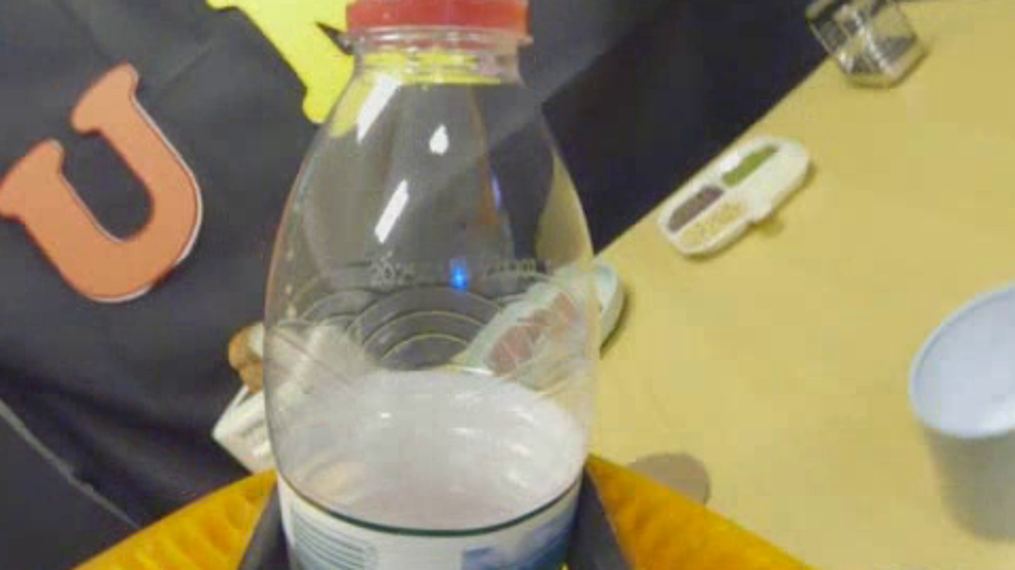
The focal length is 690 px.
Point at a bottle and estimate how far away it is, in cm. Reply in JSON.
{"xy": [431, 293], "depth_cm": 9.8}
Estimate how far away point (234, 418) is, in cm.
60.8
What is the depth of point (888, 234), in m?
0.414
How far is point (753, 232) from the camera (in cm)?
55.4
